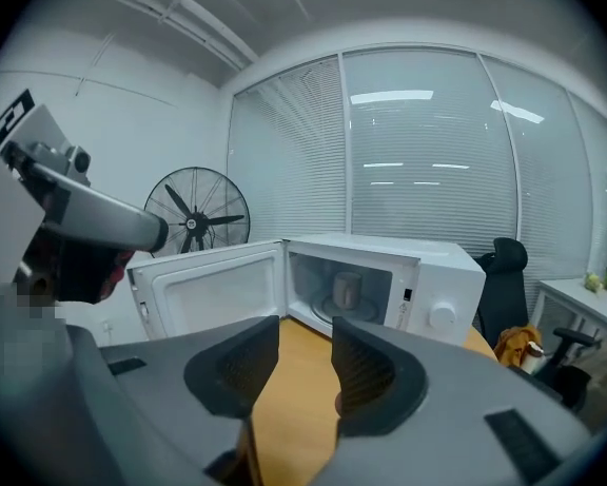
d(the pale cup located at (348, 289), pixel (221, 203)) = 38.7 inches.
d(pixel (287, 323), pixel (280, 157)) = 42.9 inches.
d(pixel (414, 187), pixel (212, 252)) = 38.1 inches.
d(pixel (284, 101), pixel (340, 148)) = 26.7 inches.
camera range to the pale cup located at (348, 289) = 16.5 inches.
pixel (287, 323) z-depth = 17.8 inches.
